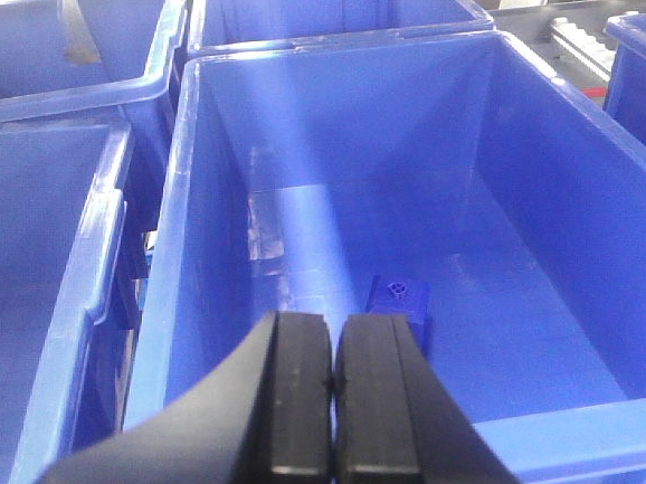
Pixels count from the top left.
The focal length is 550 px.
Seen from the camera, the bin at pixel (557, 426) lies at a depth of 23.8 centimeters.
The range from the camera to the point at (189, 361) is 31.4 centimeters.
The distance from the camera to the point at (372, 477) is 7.4 centimeters.
